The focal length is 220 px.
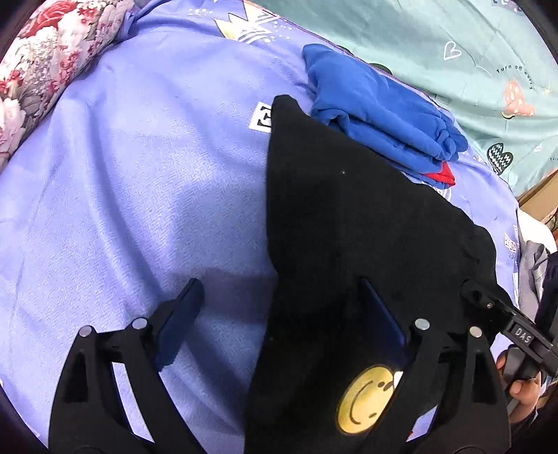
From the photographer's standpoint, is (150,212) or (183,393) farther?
(150,212)

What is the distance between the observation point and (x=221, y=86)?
0.561ft

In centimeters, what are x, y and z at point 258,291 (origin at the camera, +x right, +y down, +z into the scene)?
(-1.2, 4.3, 12.8)

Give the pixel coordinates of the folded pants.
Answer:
(349, 227)

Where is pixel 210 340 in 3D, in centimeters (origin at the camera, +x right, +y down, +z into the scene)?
(-4.0, 6.9, 10.8)

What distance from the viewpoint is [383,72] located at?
11.02 inches

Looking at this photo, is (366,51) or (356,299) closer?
(356,299)

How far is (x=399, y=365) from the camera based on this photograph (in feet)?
0.198

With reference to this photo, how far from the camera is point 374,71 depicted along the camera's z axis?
7.80 inches

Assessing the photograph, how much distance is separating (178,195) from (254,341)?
0.106 m

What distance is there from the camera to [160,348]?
67mm

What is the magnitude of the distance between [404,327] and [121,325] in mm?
150

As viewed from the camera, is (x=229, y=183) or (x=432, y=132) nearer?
(x=229, y=183)

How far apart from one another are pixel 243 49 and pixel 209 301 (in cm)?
26.5

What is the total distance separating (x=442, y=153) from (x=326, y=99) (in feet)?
0.475

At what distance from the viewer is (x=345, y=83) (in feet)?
0.485

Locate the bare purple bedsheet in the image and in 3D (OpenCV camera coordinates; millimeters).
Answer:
(140, 175), at (-99, -34, 129)

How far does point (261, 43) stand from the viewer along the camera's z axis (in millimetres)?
214

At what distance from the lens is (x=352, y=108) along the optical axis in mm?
145
